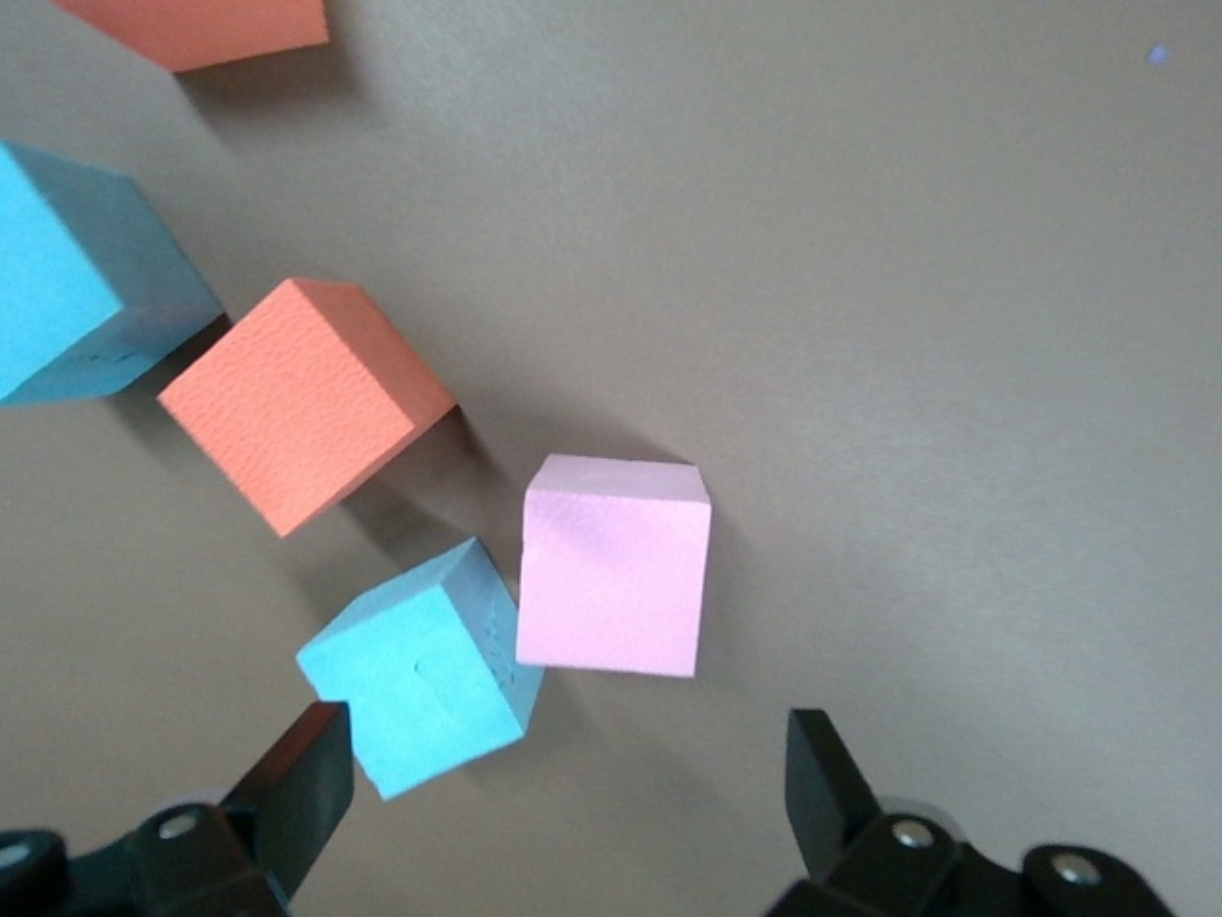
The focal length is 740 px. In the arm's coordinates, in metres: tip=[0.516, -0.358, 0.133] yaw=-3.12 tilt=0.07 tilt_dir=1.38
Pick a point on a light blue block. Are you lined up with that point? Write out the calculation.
Light blue block: at (422, 665)
Where the gripper would land: (589, 618)
Error right in the image ≈ -0.057 m
Error up in the image ≈ -0.019 m
Image right, in the arm's axes = (cos(yaw), sin(yaw)) = (cos(-3.12), sin(-3.12)) = (-1.000, -0.022)
Image up, in the arm's axes = (-sin(yaw), cos(yaw)) = (0.022, -1.000)
Move = error right × image right + error up × image up = -0.057 × (-1.000, -0.022) + (-0.019) × (0.022, -1.000) = (0.057, 0.020) m
New position = tip + move = (0.516, -0.358) + (0.057, 0.020) = (0.573, -0.338) m
Length of the move = √(0.057² + 0.020²) = 0.060 m
Lined up (within 0.02 m)? 0.060 ≥ 0.02, so no
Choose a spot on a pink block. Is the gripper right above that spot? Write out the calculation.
Pink block: at (617, 566)
Where the gripper would land: (589, 618)
Error right in the image ≈ 0.009 m
Error up in the image ≈ 0.018 m
Image right, in the arm's axes = (cos(yaw), sin(yaw)) = (cos(-3.12), sin(-3.12)) = (-1.000, -0.022)
Image up, in the arm's axes = (-sin(yaw), cos(yaw)) = (0.022, -1.000)
Move = error right × image right + error up × image up = 0.009 × (-1.000, -0.022) + 0.018 × (0.022, -1.000) = (-0.009, -0.018) m
New position = tip + move = (0.516, -0.358) + (-0.009, -0.018) = (0.507, -0.376) m
Length of the move = √((-0.009)² + (-0.018)²) = 0.02012 m
Lined up (within 0.02 m)? 0.02012 ≥ 0.02, so no
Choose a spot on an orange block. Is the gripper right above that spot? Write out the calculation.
Orange block: at (308, 402)
Where the gripper would land: (589, 618)
Error right in the image ≈ -0.087 m
Error up in the image ≈ 0.072 m
Image right, in the arm's axes = (cos(yaw), sin(yaw)) = (cos(-3.12), sin(-3.12)) = (-1.000, -0.022)
Image up, in the arm's axes = (-sin(yaw), cos(yaw)) = (0.022, -1.000)
Move = error right × image right + error up × image up = -0.087 × (-1.000, -0.022) + 0.072 × (0.022, -1.000) = (0.089, -0.070) m
New position = tip + move = (0.516, -0.358) + (0.089, -0.070) = (0.605, -0.428) m
Length of the move = √(0.089² + (-0.070)²) = 0.113 m
Lined up (within 0.02 m)? 0.113 ≥ 0.02, so no
